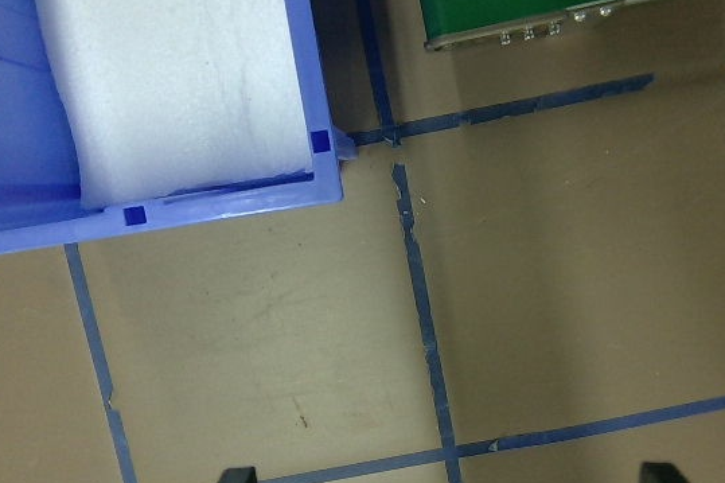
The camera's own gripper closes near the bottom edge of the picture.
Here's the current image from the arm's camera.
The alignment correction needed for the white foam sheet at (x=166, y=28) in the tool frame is 0.16 m to the left and 0.17 m up.
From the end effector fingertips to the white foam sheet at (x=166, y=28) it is 0.35 m.
